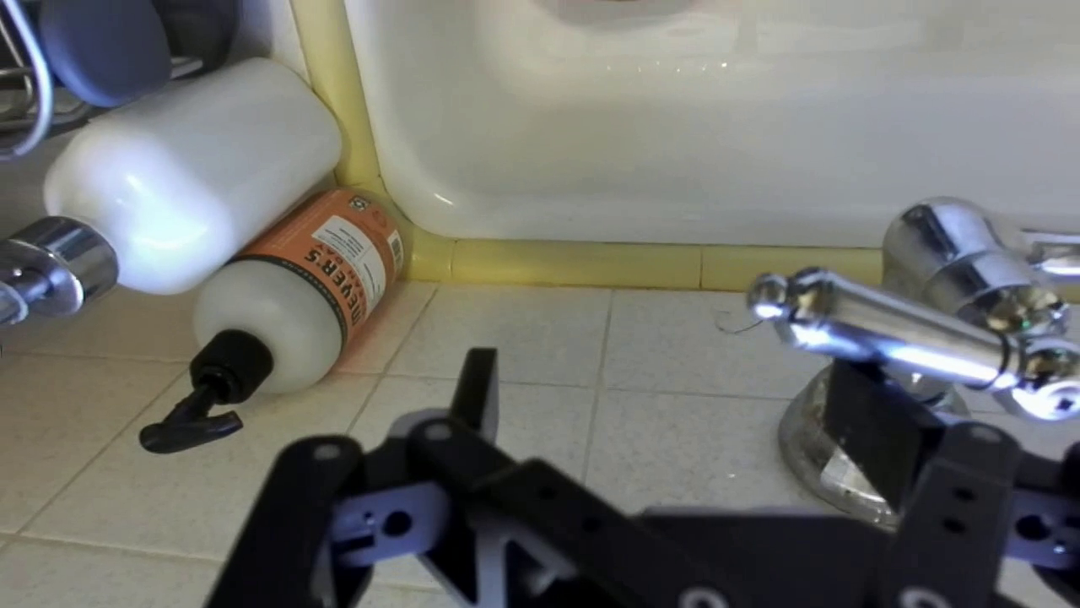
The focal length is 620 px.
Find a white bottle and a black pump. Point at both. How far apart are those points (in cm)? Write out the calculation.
White bottle: pixel (199, 177), depth ≈ 24.8 cm
Black pump: pixel (224, 372), depth ≈ 25.4 cm
Offset across the image ≈ 7.9 cm
Depth offset = 25.4 − 24.8 = 0.6 cm
Straight-line distance = √(offset across the image² + depth offset²) = √(7.9² + 0.6²) = 7.9 cm
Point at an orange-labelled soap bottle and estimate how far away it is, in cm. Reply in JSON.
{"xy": [295, 295], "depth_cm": 27.7}
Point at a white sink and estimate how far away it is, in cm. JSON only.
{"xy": [640, 160], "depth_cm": 40.8}
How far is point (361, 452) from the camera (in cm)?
10.8
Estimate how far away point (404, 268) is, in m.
0.383
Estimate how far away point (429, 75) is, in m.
0.391
